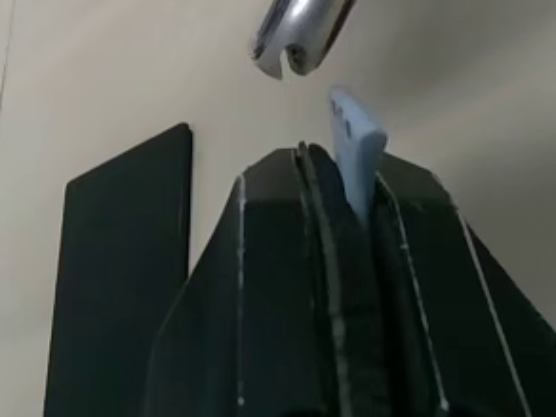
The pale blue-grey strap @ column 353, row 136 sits seventy-five millimetres from the camera.
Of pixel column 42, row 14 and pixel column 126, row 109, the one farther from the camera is pixel column 42, row 14.
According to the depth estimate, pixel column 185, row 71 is two hundred seventeen millimetres from the camera.
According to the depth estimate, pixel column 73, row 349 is two hundred ten millimetres from the camera.
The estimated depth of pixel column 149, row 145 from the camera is two hundred fifteen millimetres.
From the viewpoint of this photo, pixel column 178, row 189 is one hundred ninety-nine millimetres away.
